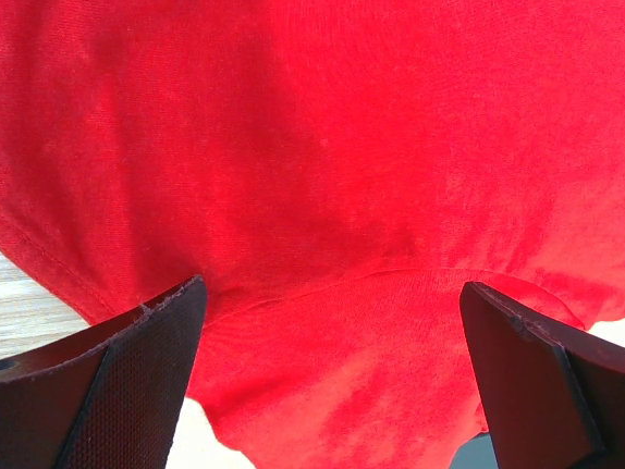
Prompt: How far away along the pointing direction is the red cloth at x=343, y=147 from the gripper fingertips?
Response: Around 1.4 inches forward.

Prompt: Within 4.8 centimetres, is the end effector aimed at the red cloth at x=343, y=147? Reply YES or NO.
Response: YES

